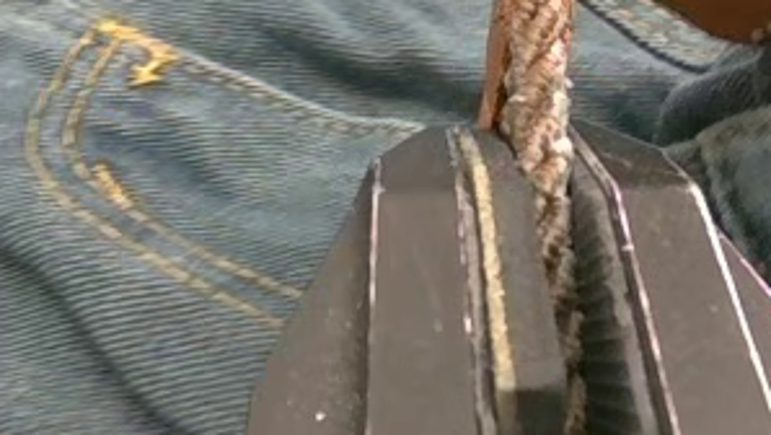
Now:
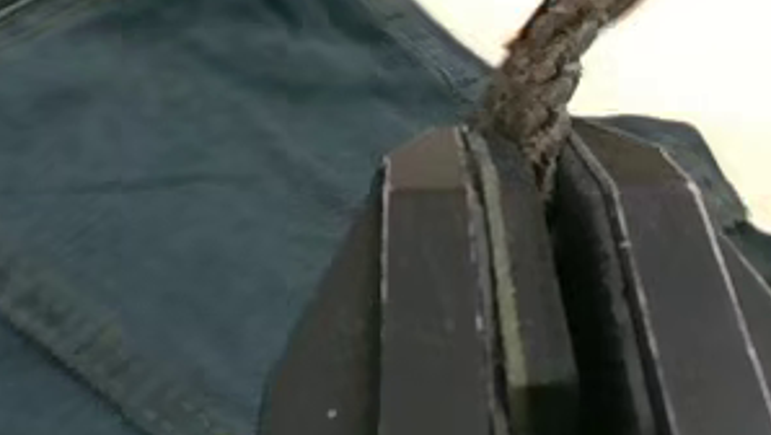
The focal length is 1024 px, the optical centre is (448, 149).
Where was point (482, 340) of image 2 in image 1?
on the gripper
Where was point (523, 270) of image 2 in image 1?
on the gripper
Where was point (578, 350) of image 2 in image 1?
on the gripper
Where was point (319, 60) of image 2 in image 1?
out of view
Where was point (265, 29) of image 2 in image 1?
out of view
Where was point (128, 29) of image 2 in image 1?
out of view
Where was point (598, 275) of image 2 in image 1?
on the gripper
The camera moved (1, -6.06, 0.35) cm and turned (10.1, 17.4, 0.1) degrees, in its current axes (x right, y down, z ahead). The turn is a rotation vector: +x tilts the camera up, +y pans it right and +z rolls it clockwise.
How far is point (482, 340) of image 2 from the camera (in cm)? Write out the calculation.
In image 1: it moves with the camera, so can't triangulate
Estimated depth ≈ 6.2 cm
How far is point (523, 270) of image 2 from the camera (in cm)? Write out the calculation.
In image 1: it moves with the camera, so can't triangulate
Estimated depth ≈ 6.9 cm
